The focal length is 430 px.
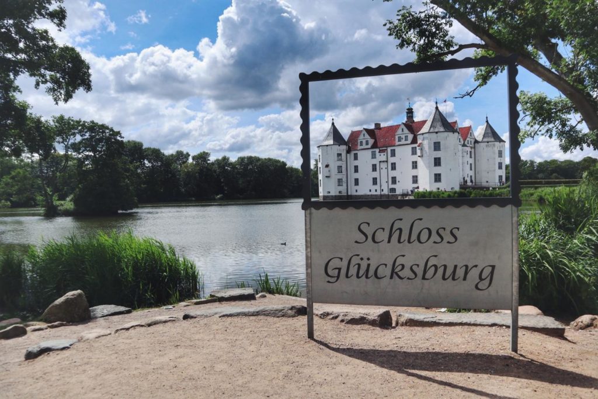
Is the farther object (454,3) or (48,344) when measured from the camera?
(454,3)

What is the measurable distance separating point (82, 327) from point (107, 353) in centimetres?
195

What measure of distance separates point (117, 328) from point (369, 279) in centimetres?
324

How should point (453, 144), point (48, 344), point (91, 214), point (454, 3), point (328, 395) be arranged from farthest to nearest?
point (91, 214), point (454, 3), point (453, 144), point (48, 344), point (328, 395)

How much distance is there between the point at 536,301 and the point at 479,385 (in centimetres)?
354

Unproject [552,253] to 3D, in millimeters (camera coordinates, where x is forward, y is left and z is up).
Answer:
(6461, -3796, -799)

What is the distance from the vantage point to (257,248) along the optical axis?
19578 mm

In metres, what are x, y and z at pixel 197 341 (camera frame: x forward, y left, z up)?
(4.65, 1.09, -1.53)

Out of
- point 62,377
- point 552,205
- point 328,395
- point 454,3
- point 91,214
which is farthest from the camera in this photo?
point 91,214

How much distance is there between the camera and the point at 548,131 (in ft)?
35.4

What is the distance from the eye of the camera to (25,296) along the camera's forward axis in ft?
29.4

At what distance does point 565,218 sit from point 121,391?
305 inches

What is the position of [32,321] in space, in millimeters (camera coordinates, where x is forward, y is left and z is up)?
(6922, 4272, -1951)

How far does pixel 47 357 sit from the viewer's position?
446cm

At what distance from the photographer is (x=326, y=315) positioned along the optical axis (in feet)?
18.2

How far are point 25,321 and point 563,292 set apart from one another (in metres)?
8.60

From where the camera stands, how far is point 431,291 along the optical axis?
435 cm

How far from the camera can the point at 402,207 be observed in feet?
14.3

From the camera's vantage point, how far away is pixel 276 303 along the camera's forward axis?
6969mm

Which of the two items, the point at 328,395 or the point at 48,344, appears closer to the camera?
the point at 328,395

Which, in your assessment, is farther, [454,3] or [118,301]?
[454,3]

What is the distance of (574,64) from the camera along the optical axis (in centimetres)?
1027

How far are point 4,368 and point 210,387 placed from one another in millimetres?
2365
